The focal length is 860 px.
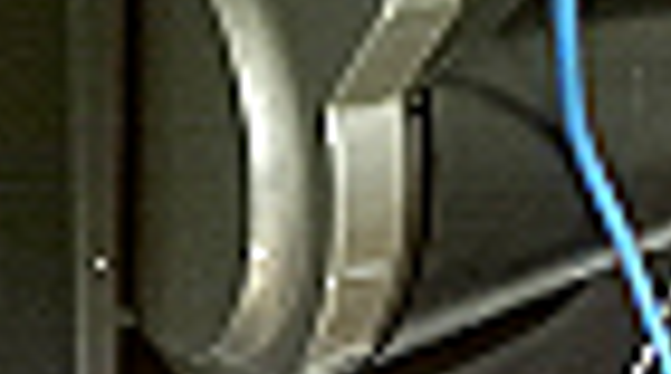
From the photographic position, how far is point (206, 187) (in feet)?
0.54

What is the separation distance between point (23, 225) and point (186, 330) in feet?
0.14

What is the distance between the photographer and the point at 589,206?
0.19 meters

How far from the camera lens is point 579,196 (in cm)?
18.6

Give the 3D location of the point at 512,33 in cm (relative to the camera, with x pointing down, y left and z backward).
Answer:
(-2.9, -3.4, -16.0)

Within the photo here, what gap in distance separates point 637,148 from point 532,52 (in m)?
0.04

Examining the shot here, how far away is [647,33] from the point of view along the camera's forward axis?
18.5 centimetres

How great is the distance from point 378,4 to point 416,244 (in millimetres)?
49

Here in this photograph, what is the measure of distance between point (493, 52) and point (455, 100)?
1.2 centimetres

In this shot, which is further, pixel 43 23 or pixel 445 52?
pixel 43 23

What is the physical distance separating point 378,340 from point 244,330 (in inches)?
1.04

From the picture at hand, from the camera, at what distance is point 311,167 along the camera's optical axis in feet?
0.49

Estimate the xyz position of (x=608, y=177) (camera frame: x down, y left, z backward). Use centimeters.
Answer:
(-0.2, -6.1, -19.0)

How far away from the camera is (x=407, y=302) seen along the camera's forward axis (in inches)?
6.57

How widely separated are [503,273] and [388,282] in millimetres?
35

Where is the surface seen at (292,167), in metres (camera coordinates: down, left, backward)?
(-0.003, 0.007, -0.149)

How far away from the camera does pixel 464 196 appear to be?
163 millimetres

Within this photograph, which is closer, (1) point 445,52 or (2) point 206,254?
(1) point 445,52

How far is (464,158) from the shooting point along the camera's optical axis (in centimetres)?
16.0

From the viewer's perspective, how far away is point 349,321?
0.530 ft
